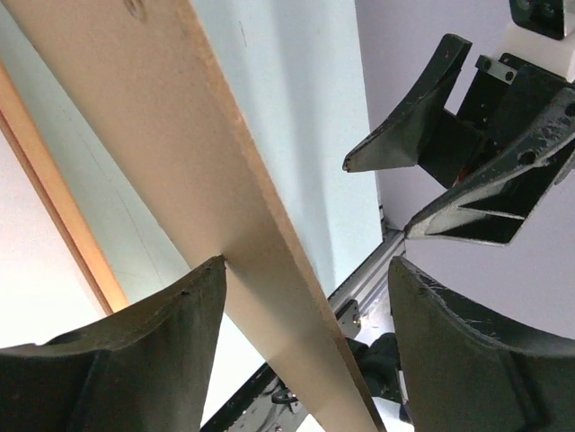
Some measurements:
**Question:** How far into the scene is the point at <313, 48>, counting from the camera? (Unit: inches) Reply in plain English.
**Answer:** The distance from the camera to the point at <313, 48> is 20.2 in.

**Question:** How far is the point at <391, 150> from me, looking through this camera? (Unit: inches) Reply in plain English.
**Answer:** The point at <391, 150> has a depth from the camera of 11.4 in.

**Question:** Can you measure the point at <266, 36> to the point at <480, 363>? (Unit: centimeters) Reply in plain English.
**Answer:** Measured in 3D, the distance from the point at <266, 36> to the point at <480, 363> is 45.1 cm.

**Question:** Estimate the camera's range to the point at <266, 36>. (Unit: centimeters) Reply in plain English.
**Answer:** In camera coordinates, the point at <266, 36> has a depth of 44.8 cm.

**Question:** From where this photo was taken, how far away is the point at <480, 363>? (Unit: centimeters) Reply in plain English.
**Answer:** Looking through the camera, the point at <480, 363> is about 6.6 cm away.

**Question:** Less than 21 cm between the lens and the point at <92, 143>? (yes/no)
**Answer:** No.

